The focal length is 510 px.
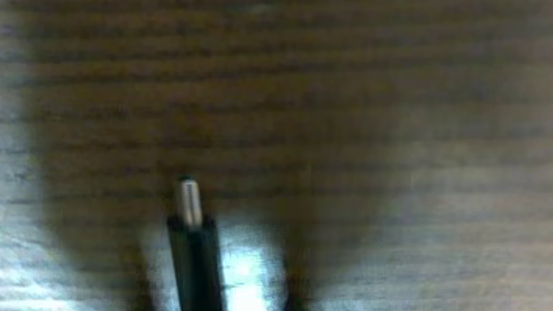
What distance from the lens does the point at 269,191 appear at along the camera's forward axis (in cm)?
8.4

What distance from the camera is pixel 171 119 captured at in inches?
3.04

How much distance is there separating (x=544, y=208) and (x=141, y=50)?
0.070m

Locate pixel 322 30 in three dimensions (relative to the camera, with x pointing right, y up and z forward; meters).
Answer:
(0.006, 0.018, 0.075)

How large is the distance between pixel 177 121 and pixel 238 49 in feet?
0.047

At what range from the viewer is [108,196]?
8.1cm

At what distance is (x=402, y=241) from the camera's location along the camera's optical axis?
90 millimetres

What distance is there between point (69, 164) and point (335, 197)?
0.143ft

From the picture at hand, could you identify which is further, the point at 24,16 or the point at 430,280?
the point at 430,280

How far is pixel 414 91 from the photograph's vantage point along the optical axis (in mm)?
80

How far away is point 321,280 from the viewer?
91mm

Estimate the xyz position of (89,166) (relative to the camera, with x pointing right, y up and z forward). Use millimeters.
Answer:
(-30, -2, 78)

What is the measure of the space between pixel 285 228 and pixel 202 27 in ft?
0.118

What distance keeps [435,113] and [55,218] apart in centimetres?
6.3

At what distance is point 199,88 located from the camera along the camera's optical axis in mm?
76

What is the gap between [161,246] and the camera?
0.085m

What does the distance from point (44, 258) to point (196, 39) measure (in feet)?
0.153

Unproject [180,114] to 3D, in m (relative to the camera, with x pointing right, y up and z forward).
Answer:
(-0.015, 0.006, 0.077)

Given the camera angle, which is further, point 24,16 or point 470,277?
point 470,277

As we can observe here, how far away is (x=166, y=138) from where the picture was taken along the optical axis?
3.08 inches
